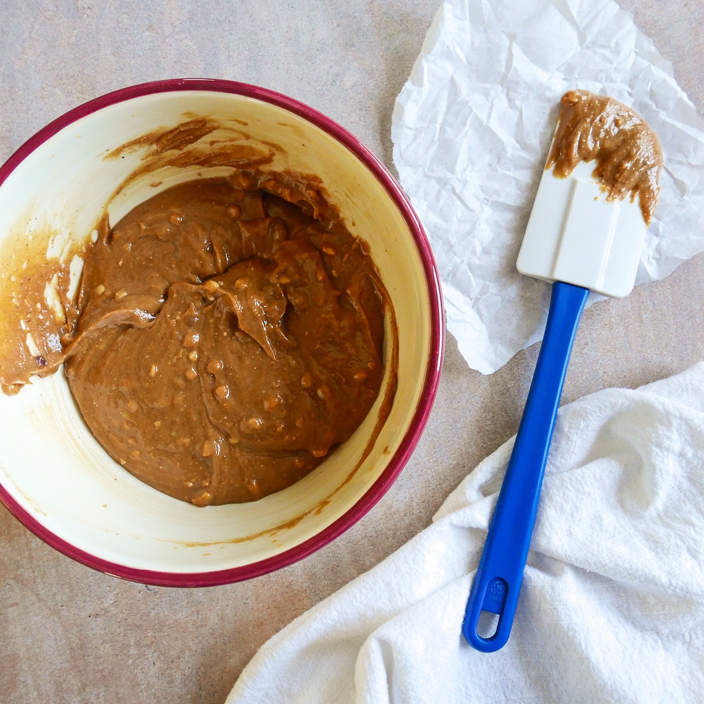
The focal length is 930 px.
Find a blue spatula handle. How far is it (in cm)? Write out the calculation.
Pixel: (524, 479)
Edge pixels: (481, 647), (571, 287)
Span in the image = √((571 - 481)² + (647 - 287)²) = 371 px
Physical span ≈ 17.1 cm
Depth = focal length × physical span / span in the image = 930 × 17.1 / 371 = 42.9 cm
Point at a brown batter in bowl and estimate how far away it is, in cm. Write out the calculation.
Pixel: (226, 339)
Edge pixels: (161, 488), (293, 179)
Span in the image = √((293 - 161)² + (488 - 179)²) = 336 px
Physical span ≈ 14.6 cm
Depth = focal length × physical span / span in the image = 930 × 14.6 / 336 = 40.4 cm
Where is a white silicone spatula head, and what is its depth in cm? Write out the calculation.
Pixel: (582, 235)
Edge pixels: (537, 196), (634, 280)
Span in the image = √((634 - 537)² + (280 - 196)²) = 128 px
Physical span ≈ 6.0 cm
Depth = focal length × physical span / span in the image = 930 × 6.0 / 128 = 43.6 cm
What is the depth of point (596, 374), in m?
0.449
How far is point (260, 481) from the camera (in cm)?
39.9
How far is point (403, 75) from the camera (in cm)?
44.2
